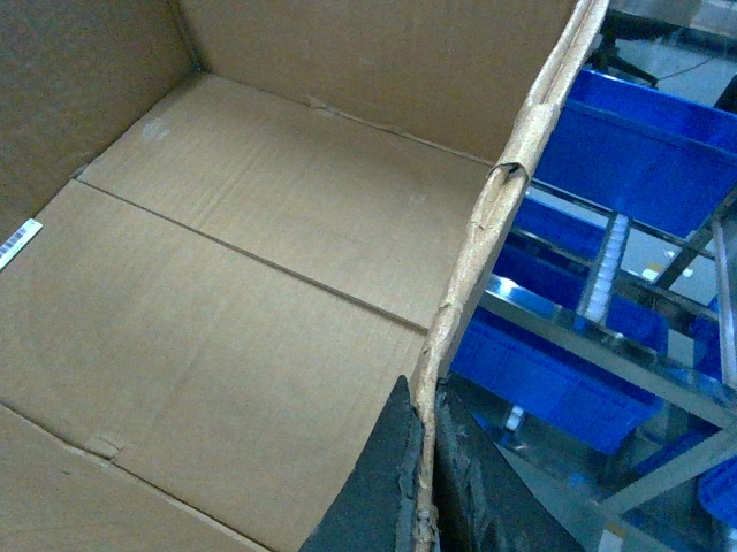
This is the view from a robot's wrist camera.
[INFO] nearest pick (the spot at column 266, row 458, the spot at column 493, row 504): the spot at column 493, row 504
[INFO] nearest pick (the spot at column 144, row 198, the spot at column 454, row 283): the spot at column 454, row 283
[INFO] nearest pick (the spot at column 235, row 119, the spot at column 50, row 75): the spot at column 50, row 75
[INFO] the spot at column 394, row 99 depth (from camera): 338 mm
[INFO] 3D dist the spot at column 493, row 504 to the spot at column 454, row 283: 46 mm
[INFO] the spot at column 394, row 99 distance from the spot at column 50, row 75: 227 mm
